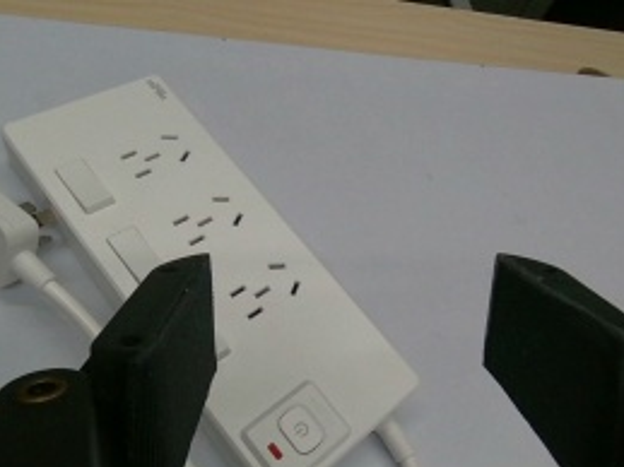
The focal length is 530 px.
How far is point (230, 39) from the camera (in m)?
0.336
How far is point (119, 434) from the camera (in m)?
0.074
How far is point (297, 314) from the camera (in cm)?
23.3
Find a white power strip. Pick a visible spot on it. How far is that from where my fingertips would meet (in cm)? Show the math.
Where the fingertips would meet: pixel (360, 323), depth: about 11.4 cm
White power strip: pixel (148, 191), depth: about 24.3 cm
Forward = object depth - fingertip depth = 24.3 - 11.4 = 12.9 cm
Right of the fingertips: about -8.7 cm
Down from the fingertips: about -5.3 cm
Total distance = sqrt(forward^2 + right^2 + down^2) = sqrt(12.9^2 + (-8.7)^2 + (-5.3)^2) = 16.4 cm
